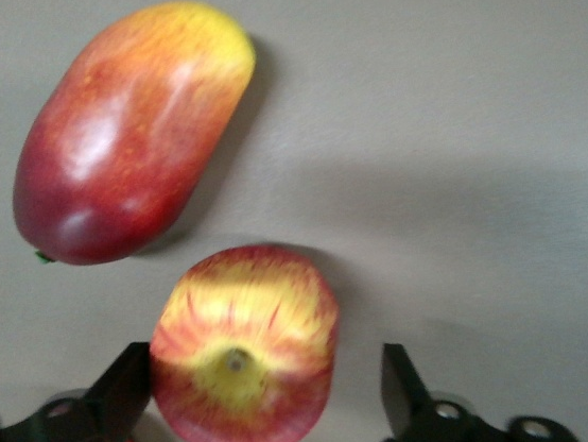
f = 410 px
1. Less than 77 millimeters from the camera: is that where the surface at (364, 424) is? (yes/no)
no
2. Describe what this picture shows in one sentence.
A red and yellow mango-like fruit and a red and yellow apple lie on a plain grey surface, with two black gripper fingers at the bottom edge.
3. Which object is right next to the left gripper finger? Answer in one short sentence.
The apple is right next to the left gripper finger.
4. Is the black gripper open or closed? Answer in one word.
Open
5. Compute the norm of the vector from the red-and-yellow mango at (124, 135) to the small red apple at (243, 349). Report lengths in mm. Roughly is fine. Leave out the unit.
84
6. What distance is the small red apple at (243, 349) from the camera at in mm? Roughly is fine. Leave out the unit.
132
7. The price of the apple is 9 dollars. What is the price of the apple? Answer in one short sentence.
The apple costs 9 dollars.
